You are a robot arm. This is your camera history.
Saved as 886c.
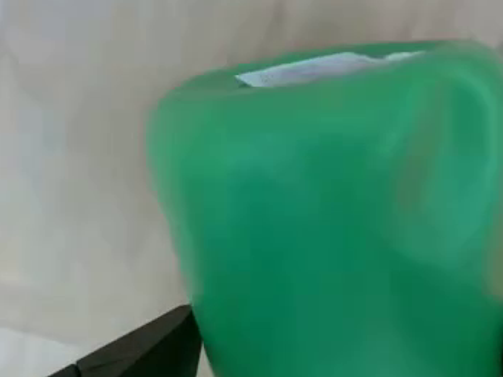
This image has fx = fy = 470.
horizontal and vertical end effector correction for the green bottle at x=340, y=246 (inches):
0.1 left / 0.9 up
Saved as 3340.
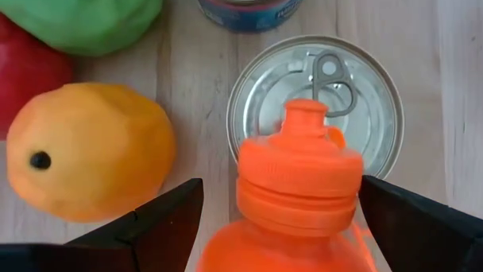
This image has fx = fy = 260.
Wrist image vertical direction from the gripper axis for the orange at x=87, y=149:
up
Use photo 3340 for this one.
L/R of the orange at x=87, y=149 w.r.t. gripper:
left
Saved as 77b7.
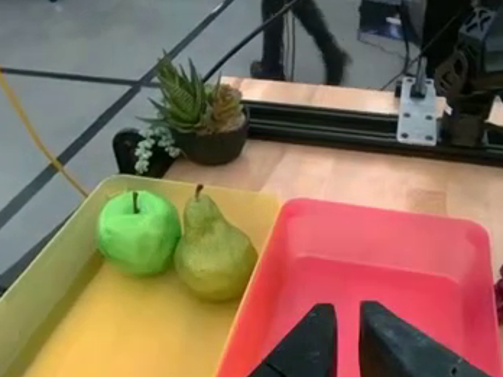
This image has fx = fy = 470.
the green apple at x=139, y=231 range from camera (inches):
16.3
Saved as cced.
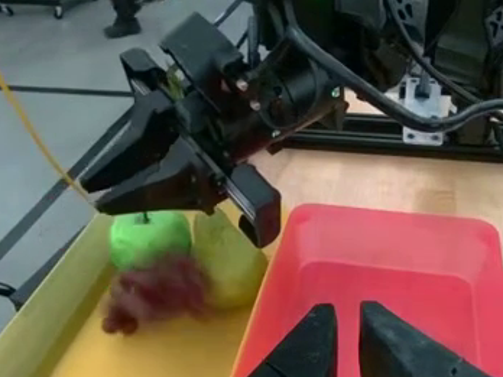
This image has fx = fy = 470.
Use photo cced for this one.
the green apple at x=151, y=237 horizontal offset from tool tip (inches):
5.7 left
